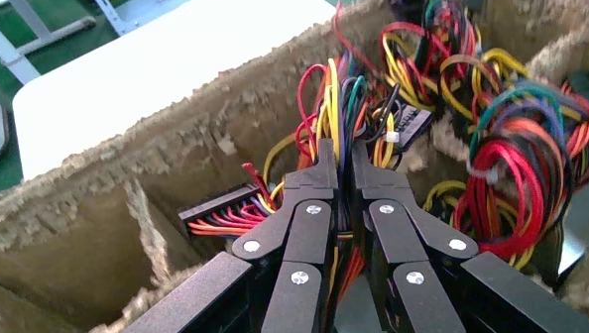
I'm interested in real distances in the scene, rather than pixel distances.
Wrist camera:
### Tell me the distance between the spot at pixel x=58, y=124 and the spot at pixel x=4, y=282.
55.7 centimetres.

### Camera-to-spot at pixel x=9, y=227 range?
23.7 centimetres.

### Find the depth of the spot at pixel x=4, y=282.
25.2 centimetres.

